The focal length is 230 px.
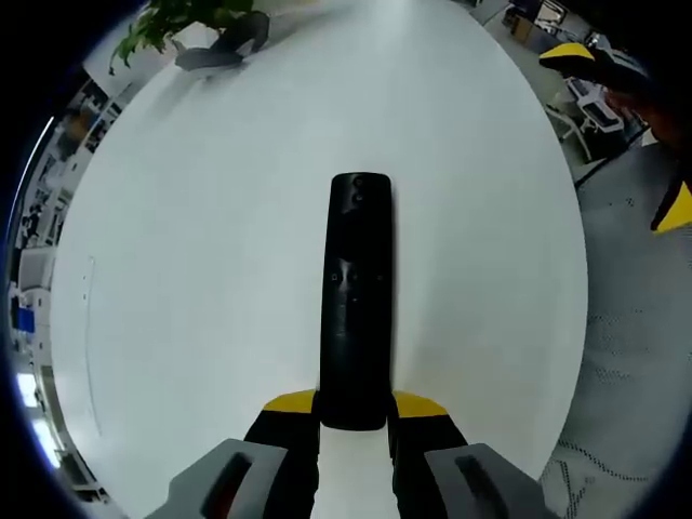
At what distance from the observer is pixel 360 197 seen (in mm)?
127

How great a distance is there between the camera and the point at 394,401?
91 millimetres

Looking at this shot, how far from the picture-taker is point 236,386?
0.126 metres

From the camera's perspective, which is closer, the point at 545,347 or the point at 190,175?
the point at 545,347

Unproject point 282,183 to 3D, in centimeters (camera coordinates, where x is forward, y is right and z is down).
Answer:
(14.9, -5.4, -6.9)

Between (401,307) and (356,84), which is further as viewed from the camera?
(356,84)

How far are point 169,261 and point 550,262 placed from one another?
12.26 inches

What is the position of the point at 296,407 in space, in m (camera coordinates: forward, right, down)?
(0.083, -0.026, 0.054)

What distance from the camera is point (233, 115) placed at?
0.559 ft

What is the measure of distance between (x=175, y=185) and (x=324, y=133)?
155 mm

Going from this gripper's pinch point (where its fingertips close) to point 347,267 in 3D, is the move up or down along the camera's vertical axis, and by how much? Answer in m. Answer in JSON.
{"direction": "up", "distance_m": 0.056}

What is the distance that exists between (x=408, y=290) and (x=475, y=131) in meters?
0.159

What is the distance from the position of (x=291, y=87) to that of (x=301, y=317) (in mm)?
235

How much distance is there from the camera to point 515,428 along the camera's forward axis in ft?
0.367

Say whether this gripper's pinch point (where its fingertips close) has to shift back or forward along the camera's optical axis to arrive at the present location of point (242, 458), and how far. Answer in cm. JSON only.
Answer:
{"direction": "back", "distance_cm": 7.9}

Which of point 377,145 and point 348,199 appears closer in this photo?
point 348,199

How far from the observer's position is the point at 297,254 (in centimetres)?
14.0

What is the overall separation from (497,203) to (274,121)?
202 mm

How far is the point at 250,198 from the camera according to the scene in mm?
149

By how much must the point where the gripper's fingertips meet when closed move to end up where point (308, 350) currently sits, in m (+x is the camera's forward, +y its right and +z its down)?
(0.005, -0.027, -0.007)

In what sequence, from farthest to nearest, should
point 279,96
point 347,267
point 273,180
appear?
point 279,96 > point 273,180 > point 347,267

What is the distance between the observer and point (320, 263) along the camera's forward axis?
0.453ft

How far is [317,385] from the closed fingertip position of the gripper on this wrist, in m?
0.026

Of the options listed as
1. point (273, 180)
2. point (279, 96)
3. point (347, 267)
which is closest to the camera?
point (347, 267)

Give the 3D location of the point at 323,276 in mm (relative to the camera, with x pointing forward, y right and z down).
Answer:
(125, -19, -1)

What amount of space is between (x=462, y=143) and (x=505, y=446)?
0.799 ft

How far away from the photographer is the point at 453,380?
123 mm
